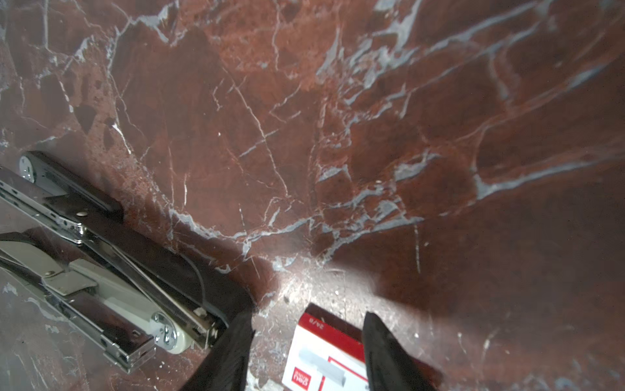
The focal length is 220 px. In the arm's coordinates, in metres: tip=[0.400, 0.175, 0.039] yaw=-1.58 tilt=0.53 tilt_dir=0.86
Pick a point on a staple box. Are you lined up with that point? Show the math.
Staple box: pixel (325, 355)
Spot straight below the gripper: (323, 289)
Offset right in the image ≈ 0.004 m
Offset up in the image ≈ -0.028 m
Image right, in the arm's axes = (cos(yaw), sin(yaw)) = (cos(-1.58), sin(-1.58)) = (-0.009, -1.000)
Image up, in the arm's axes = (-sin(yaw), cos(yaw)) = (1.000, -0.009)
Move = offset right × image right + offset up × image up = 0.004 × (-0.009, -1.000) + (-0.028) × (1.000, -0.009) = (-0.028, -0.004) m
New position = tip + move = (0.400, 0.175) + (-0.028, -0.004) = (0.372, 0.171) m
Distance to move = √((-0.028)² + (-0.004)²) = 0.028 m
Lined up (within 0.02 m)? 0.028 ≥ 0.02, so no
